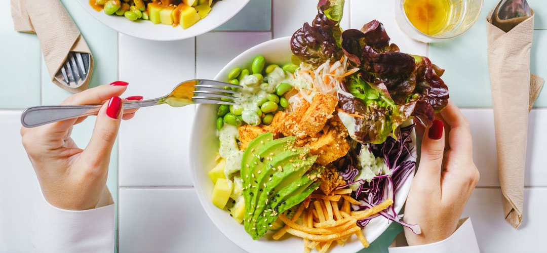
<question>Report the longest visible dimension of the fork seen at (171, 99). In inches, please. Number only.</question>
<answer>7.4</answer>
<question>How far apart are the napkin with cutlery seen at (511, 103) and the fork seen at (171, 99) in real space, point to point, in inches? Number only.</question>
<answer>12.2</answer>
